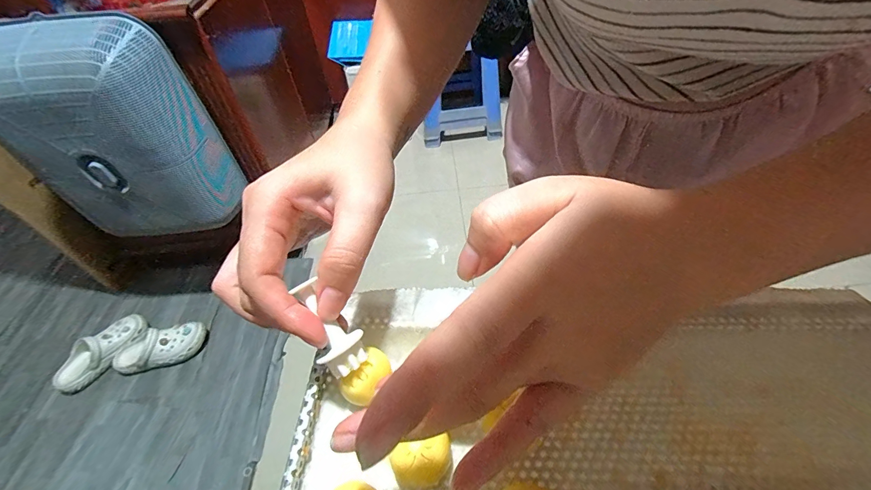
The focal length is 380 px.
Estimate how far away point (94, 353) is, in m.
1.094
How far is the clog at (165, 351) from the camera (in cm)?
112.0
